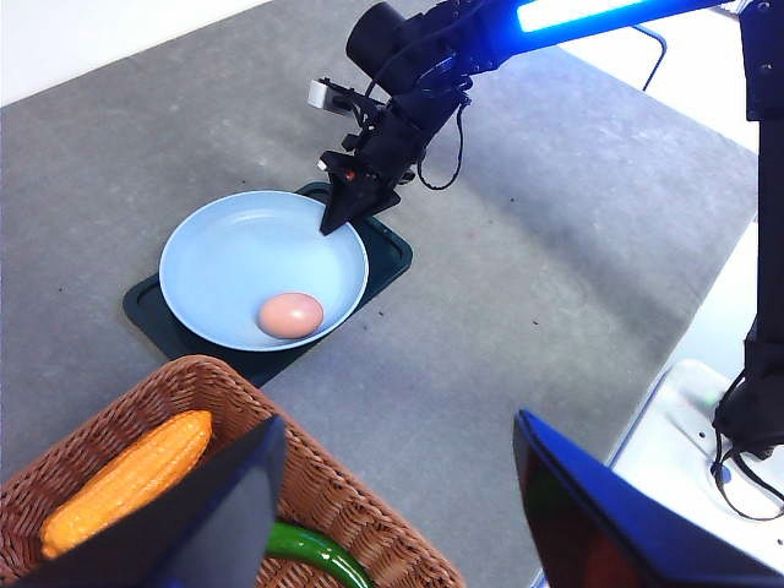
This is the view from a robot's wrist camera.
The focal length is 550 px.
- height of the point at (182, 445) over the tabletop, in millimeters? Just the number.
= 52
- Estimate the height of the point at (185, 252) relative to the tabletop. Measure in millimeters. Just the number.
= 20
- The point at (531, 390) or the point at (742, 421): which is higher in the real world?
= point at (742, 421)
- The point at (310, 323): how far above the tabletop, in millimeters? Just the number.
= 39
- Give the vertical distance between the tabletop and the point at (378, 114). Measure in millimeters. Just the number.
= 156
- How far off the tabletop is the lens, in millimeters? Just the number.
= 481
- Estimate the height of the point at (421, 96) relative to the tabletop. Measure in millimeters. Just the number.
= 189
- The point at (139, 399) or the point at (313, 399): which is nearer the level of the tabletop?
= point at (313, 399)
